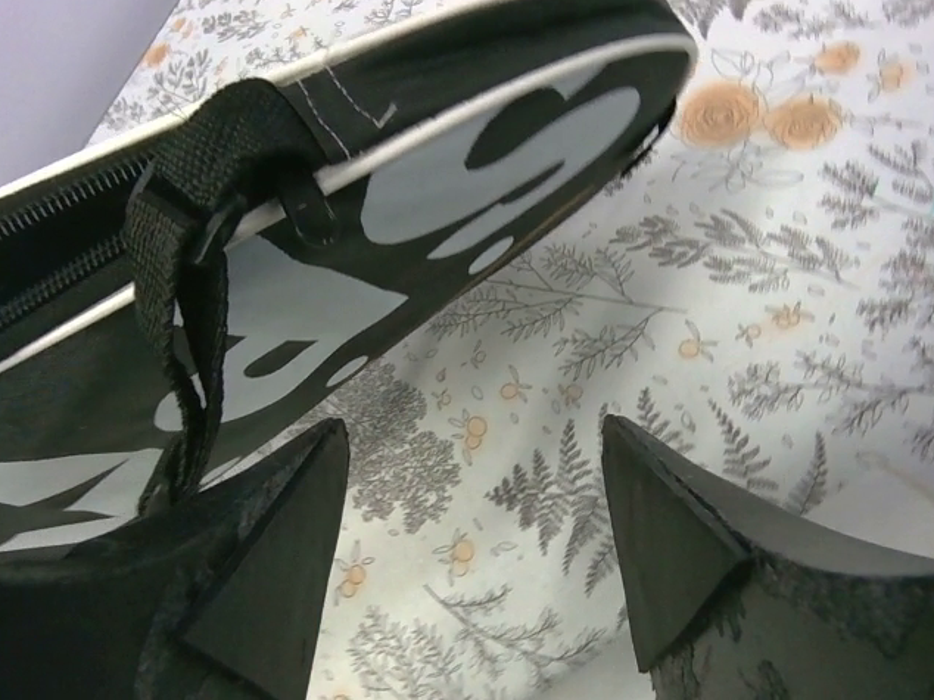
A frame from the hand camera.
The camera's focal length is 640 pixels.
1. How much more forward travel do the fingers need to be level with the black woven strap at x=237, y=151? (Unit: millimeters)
17 mm.
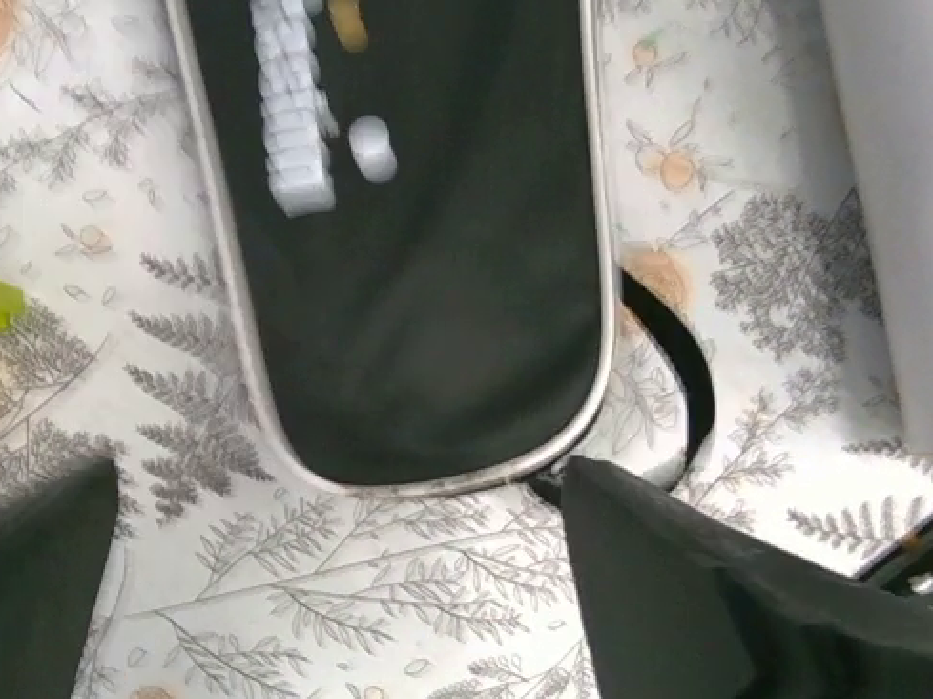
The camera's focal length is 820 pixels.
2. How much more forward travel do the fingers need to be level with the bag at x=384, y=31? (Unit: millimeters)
152 mm.
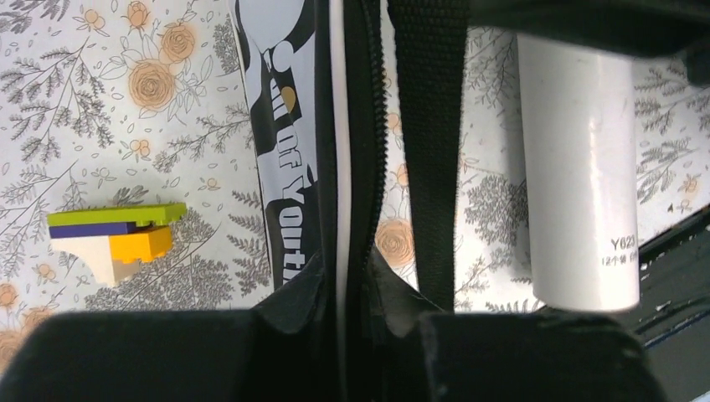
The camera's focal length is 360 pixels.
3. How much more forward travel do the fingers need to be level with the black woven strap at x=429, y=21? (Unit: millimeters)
8 mm.
